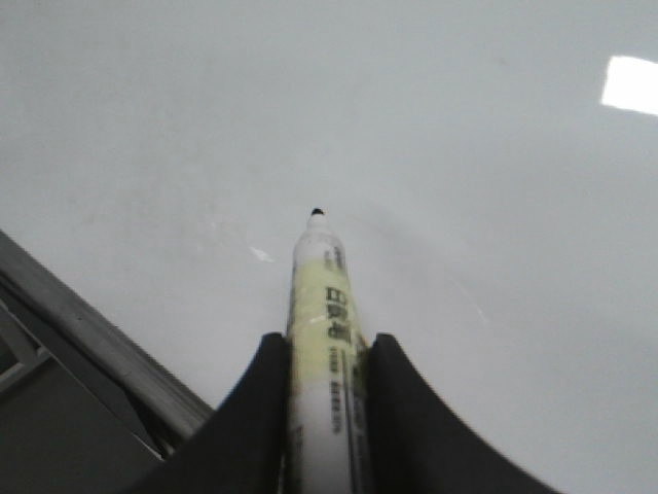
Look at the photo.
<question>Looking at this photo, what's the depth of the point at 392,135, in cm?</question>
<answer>23.5 cm</answer>
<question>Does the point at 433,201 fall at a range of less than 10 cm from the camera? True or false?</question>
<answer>false</answer>
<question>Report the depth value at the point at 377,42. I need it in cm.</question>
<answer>24.5 cm</answer>
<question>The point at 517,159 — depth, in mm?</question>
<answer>209 mm</answer>
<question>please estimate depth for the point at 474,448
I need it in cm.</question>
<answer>7.1 cm</answer>
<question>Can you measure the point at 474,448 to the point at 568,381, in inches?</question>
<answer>5.5 in</answer>
